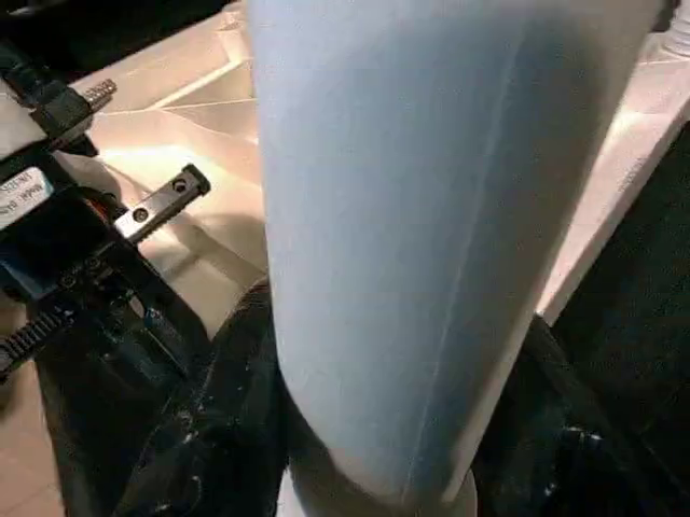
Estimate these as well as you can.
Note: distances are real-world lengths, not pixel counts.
Prompt: Let me check the distance from the spot at pixel (551, 355) to the spot at pixel (390, 422). Don't use digits.
Response: three centimetres

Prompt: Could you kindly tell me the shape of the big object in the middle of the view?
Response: It is long and rounded like a tube, looking narrower towards the bottom.

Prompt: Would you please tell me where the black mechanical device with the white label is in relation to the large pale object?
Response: To the left of it

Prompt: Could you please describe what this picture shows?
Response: A close-up view shows a large pale, smooth object between dark gripper-like parts, with a black mechanical device on the left and a cream-coloured surface behind.

Prompt: Between the spot at pixel (214, 253) and the tube at pixel (430, 217), how far is it? Don't use digits.
Response: twenty-six centimetres

Prompt: Quick one: the tube at pixel (430, 217) nearer the lens than the spot at pixel (214, 253)? Write 1 for yes and 0 for no.
Response: 1

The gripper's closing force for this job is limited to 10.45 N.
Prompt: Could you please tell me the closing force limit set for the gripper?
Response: The closing force limit is 10.45 N.

